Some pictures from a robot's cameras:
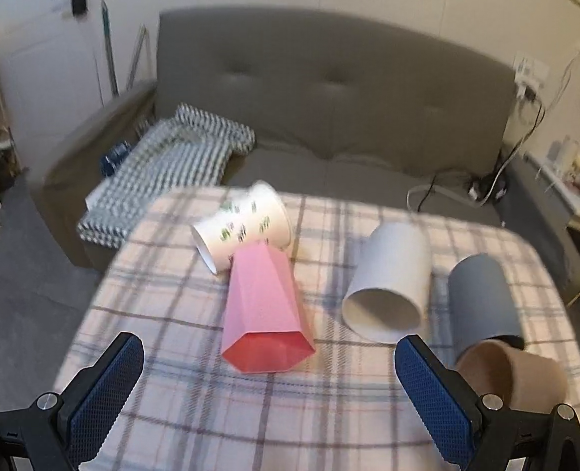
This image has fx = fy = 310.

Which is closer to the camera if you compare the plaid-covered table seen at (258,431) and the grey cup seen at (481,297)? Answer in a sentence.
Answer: The plaid-covered table is nearer.
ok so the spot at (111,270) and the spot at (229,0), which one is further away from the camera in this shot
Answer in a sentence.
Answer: I'd go with the spot at (229,0).
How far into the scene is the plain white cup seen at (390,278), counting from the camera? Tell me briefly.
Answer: Roughly 22.6 centimetres from the viewpoint.
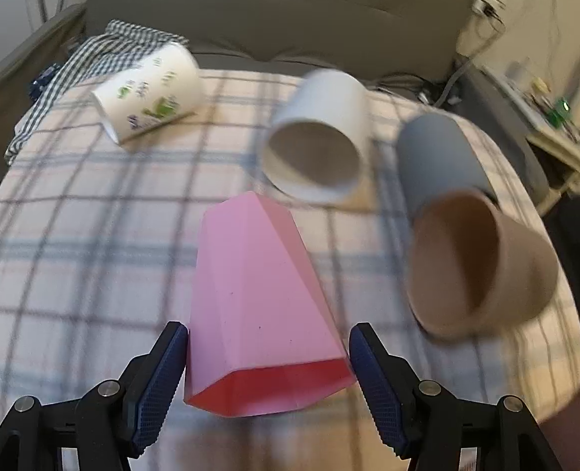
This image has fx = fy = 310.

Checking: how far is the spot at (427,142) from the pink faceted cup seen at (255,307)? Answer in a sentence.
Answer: I get 18.9 centimetres.
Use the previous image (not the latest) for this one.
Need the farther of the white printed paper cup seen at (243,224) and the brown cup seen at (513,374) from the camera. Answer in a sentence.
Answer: The white printed paper cup is farther.
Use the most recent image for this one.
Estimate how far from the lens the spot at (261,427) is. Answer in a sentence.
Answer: The camera is 13.3 centimetres from the spot at (261,427).
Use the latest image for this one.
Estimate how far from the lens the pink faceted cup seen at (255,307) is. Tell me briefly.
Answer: Looks like 9.8 centimetres.
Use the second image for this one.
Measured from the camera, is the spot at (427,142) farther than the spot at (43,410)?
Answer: yes
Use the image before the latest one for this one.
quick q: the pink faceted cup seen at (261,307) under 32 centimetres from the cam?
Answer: yes
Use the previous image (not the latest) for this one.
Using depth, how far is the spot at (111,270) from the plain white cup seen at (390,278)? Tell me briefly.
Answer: About 26.8 centimetres apart.
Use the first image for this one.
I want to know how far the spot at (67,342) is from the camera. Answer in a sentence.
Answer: I'd estimate 68.4 centimetres.
